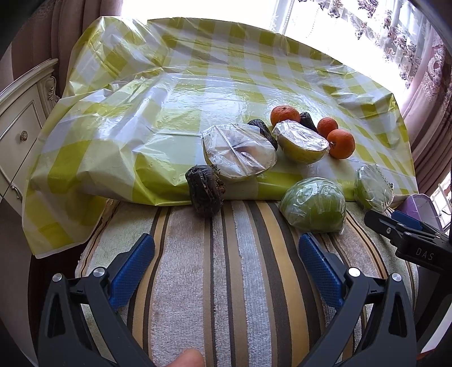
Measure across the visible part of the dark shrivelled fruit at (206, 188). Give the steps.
Physical size ≈ 3.7 cm
Edge pixels: (201, 165), (213, 216)
Size in the image = √((213 − 201)² + (216 − 165)²) = 52 px
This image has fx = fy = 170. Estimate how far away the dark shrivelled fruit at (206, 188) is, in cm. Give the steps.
Distance from the camera = focal length × physical size / size in the image = 170 × 3.7 / 52 = 12.1 cm
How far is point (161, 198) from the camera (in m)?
0.141
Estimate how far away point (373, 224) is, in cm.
12.8
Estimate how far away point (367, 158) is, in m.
0.259
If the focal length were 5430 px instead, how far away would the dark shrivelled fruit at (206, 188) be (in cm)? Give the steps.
Distance from the camera = focal length × physical size / size in the image = 5430 × 3.7 / 52 = 386.4 cm
